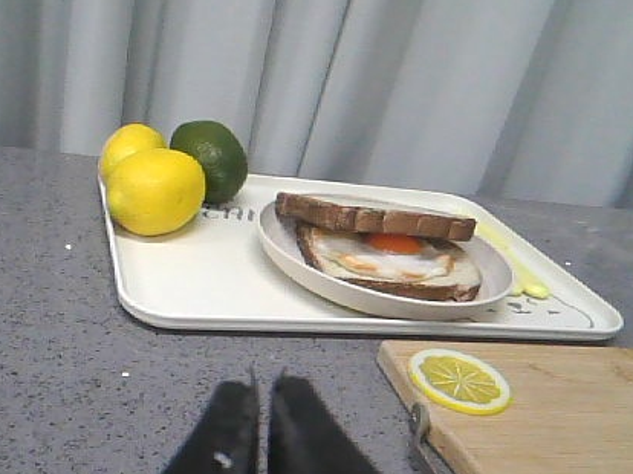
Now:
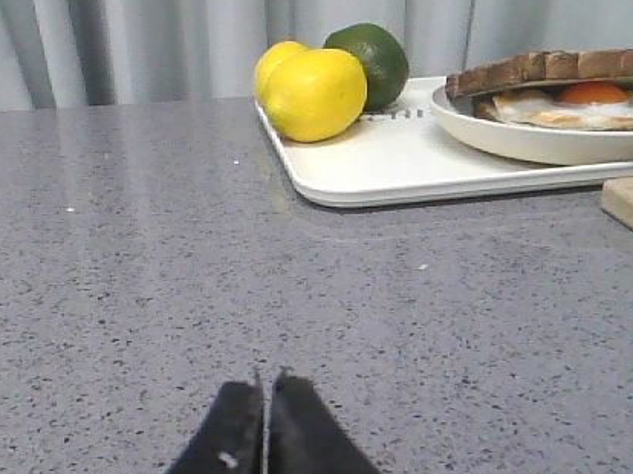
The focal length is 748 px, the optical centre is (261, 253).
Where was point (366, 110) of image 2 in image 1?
[202, 206]
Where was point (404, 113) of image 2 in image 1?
[237, 213]
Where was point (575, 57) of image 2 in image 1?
[381, 215]
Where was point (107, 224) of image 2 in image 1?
out of view
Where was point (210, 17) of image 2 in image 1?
[68, 74]
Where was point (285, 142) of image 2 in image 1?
[119, 234]
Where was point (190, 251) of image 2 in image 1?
[3, 362]
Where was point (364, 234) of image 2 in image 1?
[172, 364]
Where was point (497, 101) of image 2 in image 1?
[314, 234]
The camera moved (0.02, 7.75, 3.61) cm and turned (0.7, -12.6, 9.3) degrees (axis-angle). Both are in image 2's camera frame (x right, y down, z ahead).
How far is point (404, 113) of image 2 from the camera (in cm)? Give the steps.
Same point in image 1: (237, 213)
Lens distortion: small
Without the rotation = (237, 213) rotated by (-0.7, 12.6, -9.3) degrees = (397, 213)
Shift in y = 213 - 113 = 100 px
Pixels from centre = 213 - 253 = -40 px
Depth = (focal length * move down - pixels from centre * move ahead) / shift = (748 * 7.75 - (-40) * 3.61) / 100 = (5797 - (-144.4)) / 100 = 5941.4 / 100 = 59.4 cm
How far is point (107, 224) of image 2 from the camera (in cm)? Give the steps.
Same point in image 1: out of view, so can't triangulate
Estimated depth: about 42.3 cm
